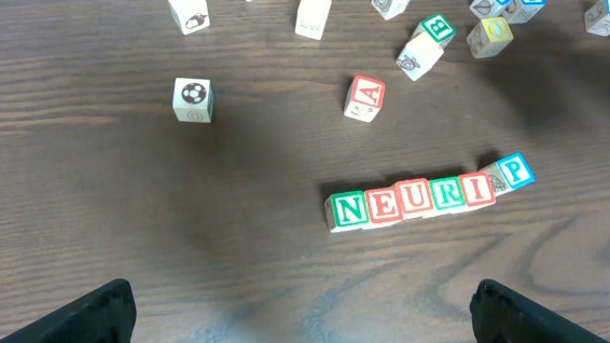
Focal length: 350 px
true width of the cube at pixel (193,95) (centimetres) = 3.3
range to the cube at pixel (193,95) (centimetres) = 30.8
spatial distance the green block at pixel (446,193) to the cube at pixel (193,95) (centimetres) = 24.1
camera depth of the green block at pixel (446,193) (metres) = 0.311
